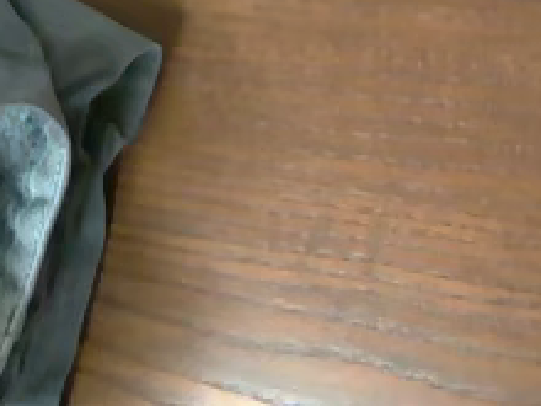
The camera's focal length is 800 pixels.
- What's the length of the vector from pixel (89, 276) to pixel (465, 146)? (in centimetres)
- about 15.6 cm
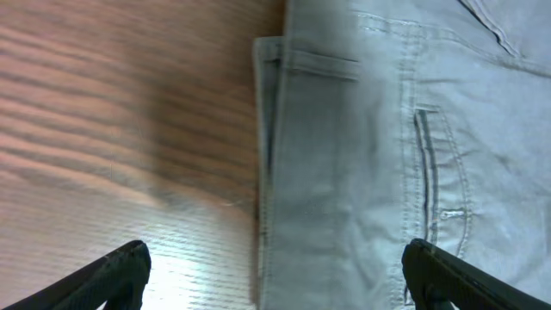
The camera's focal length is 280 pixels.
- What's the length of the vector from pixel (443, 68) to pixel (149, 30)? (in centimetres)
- about 20.1 cm
